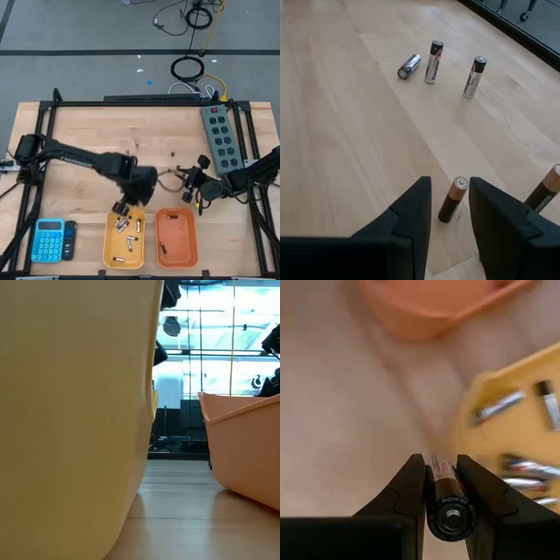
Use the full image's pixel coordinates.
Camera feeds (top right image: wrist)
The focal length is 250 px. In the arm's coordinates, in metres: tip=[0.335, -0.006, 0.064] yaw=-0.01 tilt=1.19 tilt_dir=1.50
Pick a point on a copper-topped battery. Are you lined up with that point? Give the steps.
Copper-topped battery: at (451, 199)
Where the gripper would land if it went straight down: (429, 257)
Error right in the picture ≈ 0.010 m
Error up in the picture ≈ 0.025 m
Picture right, in the arm's axes = (cos(yaw), sin(yaw)) = (cos(-0.01), sin(-0.01)) = (1.000, -0.010)
Picture up, in the arm's axes = (-sin(yaw), cos(yaw)) = (0.010, 1.000)
Move = error right × picture right + error up × picture up = 0.010 × (1.000, -0.010) + 0.025 × (0.010, 1.000) = (0.010, 0.025) m
Target = tip + move = (0.335, -0.006) + (0.010, 0.025) = (0.345, 0.019) m
Length of the move = √(0.010² + 0.025²) = 0.027 m
Lined up (within 0.02 m)? 0.027 ≥ 0.02, so no
